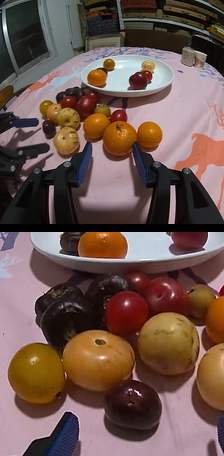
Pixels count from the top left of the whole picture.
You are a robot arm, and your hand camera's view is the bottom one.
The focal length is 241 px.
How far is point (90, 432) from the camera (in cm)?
13.5
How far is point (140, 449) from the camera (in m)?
0.129
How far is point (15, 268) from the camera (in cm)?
24.9
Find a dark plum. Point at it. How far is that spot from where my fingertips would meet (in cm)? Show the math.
Where the fingertips would meet: at (147, 418), depth: about 13.1 cm
Dark plum: at (132, 405), depth: about 12.1 cm
Forward = object depth - fingertip depth = 12.1 - 13.1 = -1.0 cm
Right of the fingertips: about -0.7 cm
Down from the fingertips: about -0.9 cm
Straight-line distance = sqrt(forward^2 + right^2 + down^2) = sqrt((-1.0)^2 + (-0.7)^2 + (-0.9)^2) = 1.5 cm
